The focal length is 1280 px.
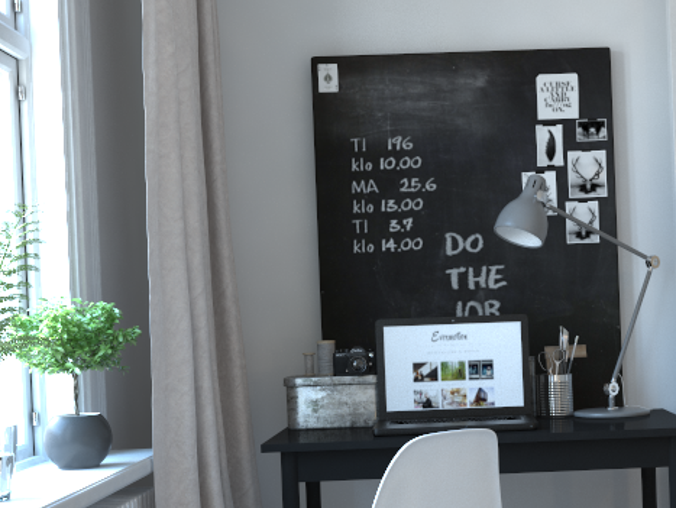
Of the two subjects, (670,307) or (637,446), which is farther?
(670,307)

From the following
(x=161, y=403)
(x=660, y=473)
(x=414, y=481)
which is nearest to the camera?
(x=414, y=481)

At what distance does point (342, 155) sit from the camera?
4109mm

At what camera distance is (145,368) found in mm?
4044

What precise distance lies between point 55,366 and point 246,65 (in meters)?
1.49

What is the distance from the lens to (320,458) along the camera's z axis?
3406mm

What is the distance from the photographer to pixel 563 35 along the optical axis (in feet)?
13.5

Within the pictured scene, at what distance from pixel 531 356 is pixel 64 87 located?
1.55m

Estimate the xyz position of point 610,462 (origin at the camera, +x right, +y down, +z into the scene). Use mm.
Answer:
(721, 553, 3335)

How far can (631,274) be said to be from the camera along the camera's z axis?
13.3ft

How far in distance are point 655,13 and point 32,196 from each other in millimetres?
2038

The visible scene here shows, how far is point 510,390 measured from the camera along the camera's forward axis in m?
3.70

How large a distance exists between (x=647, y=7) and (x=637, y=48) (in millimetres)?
134

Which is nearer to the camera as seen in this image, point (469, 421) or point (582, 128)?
point (469, 421)

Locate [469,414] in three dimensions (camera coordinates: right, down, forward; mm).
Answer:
(383, 468, 3709)

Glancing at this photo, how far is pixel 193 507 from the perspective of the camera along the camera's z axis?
337 cm

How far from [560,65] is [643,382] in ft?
3.44

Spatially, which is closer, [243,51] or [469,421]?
[469,421]

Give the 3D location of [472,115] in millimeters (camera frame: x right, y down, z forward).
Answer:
(428, -440, 4079)

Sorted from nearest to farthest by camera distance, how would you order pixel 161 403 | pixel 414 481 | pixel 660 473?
pixel 414 481 < pixel 161 403 < pixel 660 473

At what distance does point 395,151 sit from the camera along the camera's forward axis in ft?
13.4

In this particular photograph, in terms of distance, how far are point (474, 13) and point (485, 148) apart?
44 cm

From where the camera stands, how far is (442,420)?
3623 mm
